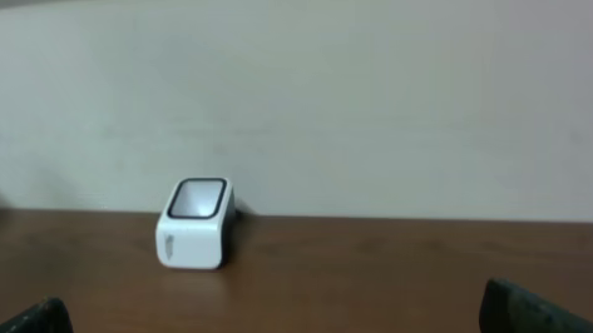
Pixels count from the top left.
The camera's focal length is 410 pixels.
Tell me the distance from the viewpoint to the spot at pixel (241, 143).
1. 1170 millimetres
2. 347 millimetres
3. 637 millimetres
-> 3.
How far apart are the spot at pixel (241, 143) and the spot at pixel (24, 50) in real space, point to point?
1. 631 millimetres
2. 389 millimetres
-> 2.
How do the spot at pixel (24, 50) and the spot at pixel (586, 55) compare, which is closer to the camera?
1. the spot at pixel (24, 50)
2. the spot at pixel (586, 55)
-> 2.
If I'm looking through this camera, how far away is the spot at pixel (280, 223)?
1. 143 millimetres
2. 303 millimetres
3. 643 millimetres
-> 3.
distance from the spot at pixel (384, 71) to the spot at pixel (450, 209)?
1. 396 millimetres
2. 232 millimetres
-> 2.
Distance of the spot at pixel (384, 71) from the lens?
1. 577 millimetres
2. 904 millimetres
-> 1.
